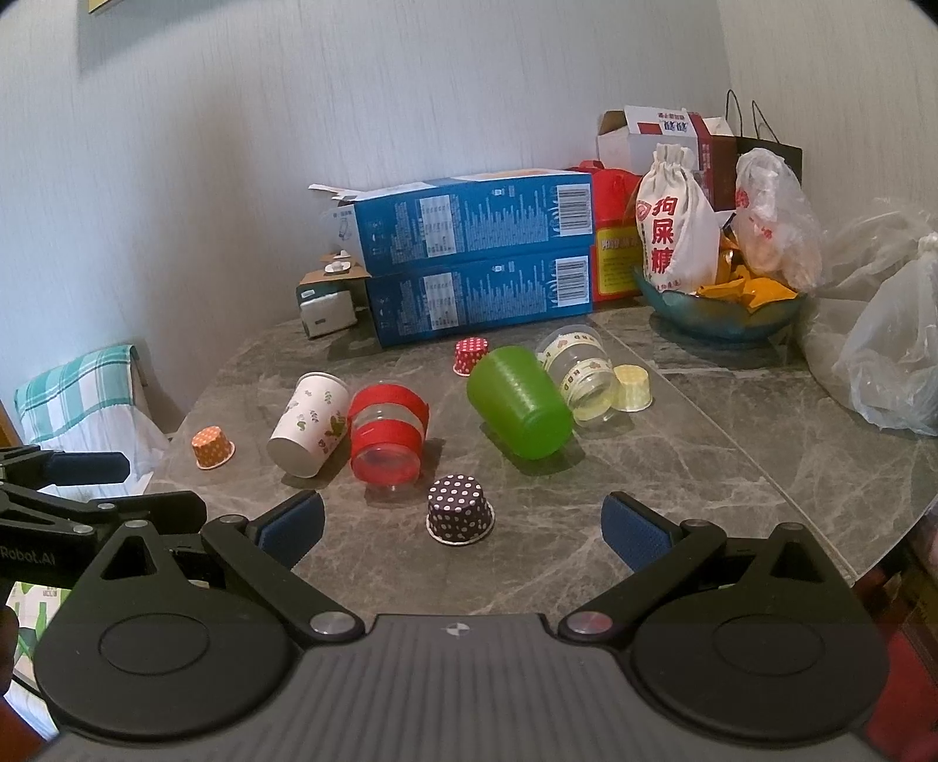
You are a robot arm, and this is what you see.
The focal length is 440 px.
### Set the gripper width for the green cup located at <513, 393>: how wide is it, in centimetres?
The green cup located at <513, 393>: about 6.6 centimetres.

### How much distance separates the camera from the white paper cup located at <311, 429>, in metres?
Approximately 0.364 metres.

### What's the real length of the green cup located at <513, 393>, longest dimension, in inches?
It measures roughly 4.0 inches.

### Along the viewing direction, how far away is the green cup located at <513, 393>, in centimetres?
Approximately 35.1 centimetres.

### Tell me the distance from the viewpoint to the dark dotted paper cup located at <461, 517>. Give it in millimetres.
It's roughly 289 millimetres from the lens.

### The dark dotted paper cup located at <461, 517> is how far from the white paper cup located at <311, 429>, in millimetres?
Looks like 159 millimetres.

